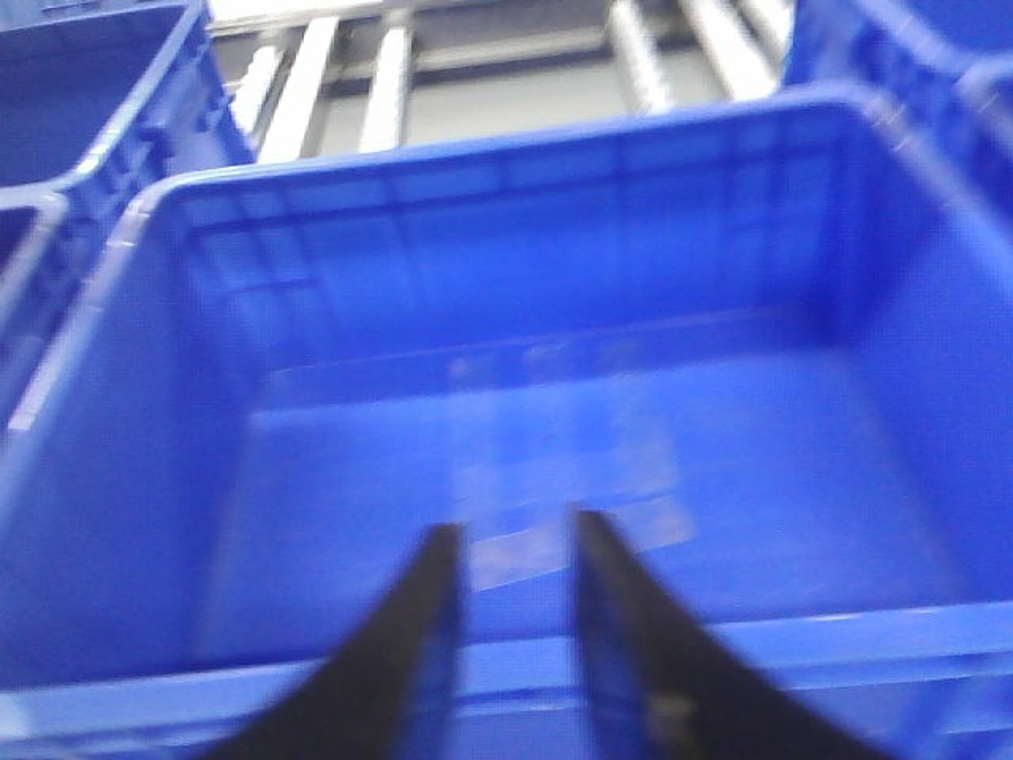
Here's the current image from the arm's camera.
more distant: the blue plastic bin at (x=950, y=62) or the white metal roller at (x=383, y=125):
white metal roller
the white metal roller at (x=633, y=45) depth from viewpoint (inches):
35
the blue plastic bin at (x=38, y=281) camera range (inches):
17
